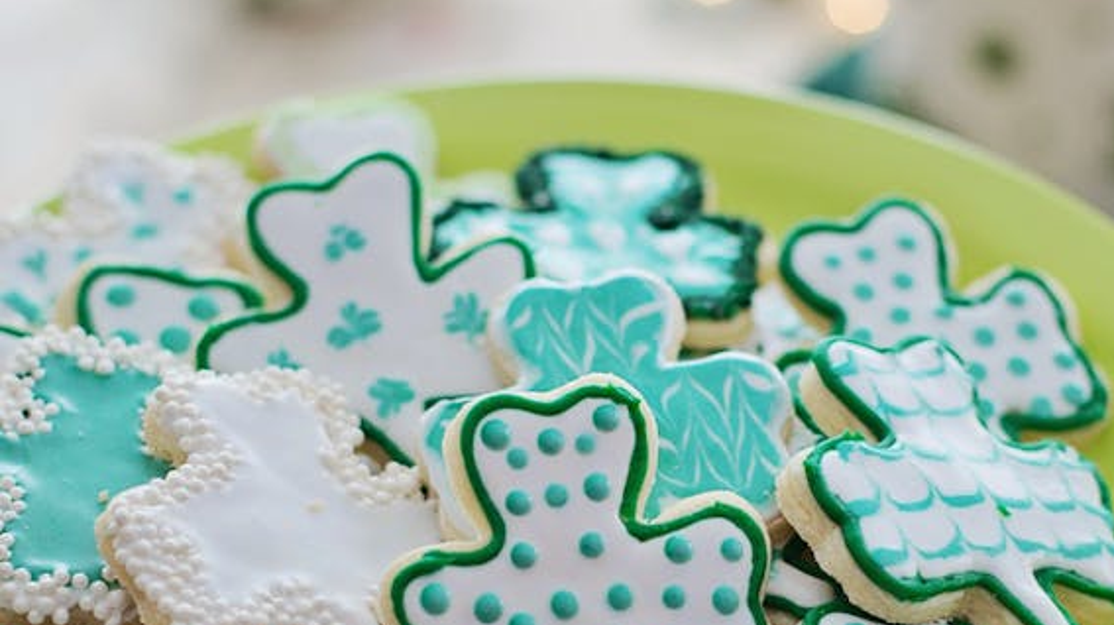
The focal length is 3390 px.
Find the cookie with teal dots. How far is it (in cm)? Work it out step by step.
Pixel: (574, 572)
Opposite edges: (386, 590), (765, 561)
Span in the image = √((765 - 386)² + (590 - 561)²) = 380 px
Actual span ≈ 6.7 cm
Distance = focal length · actual span / span in the image = 3390 · 6.7 / 380 = 59.8 cm
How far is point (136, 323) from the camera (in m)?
0.651
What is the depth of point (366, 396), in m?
0.642
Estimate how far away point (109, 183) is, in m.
0.680
